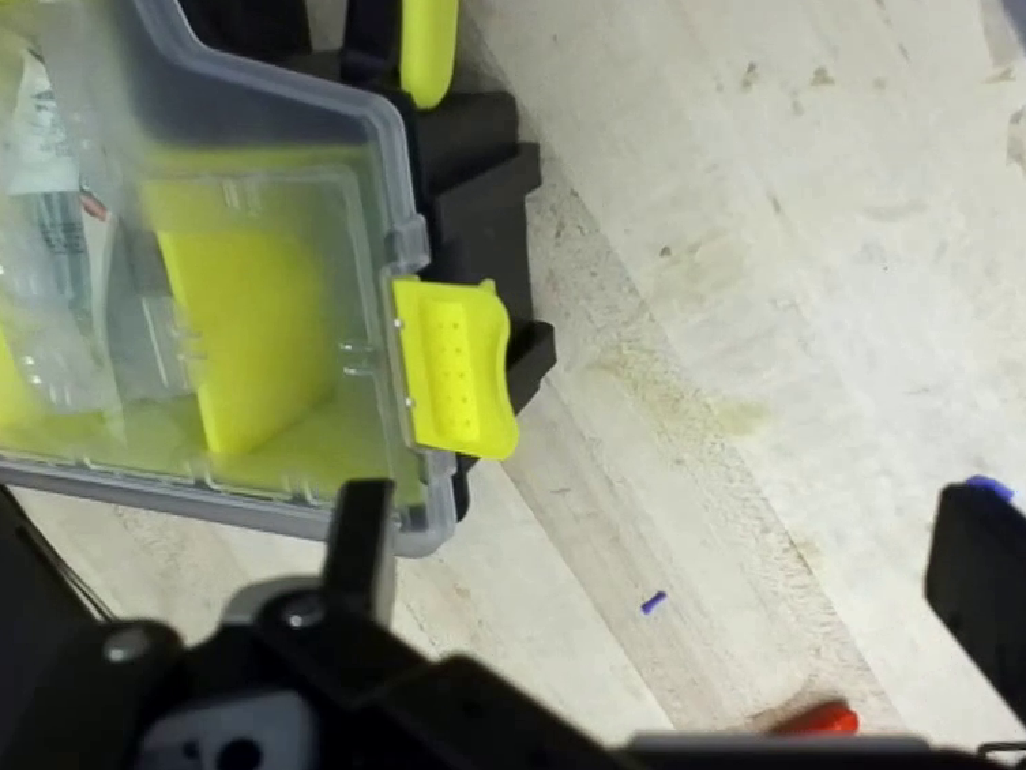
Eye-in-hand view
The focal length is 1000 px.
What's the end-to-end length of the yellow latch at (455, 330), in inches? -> 1.8 inches end to end.
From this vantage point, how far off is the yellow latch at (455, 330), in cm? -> Roughly 25.8 centimeters from the viewpoint.
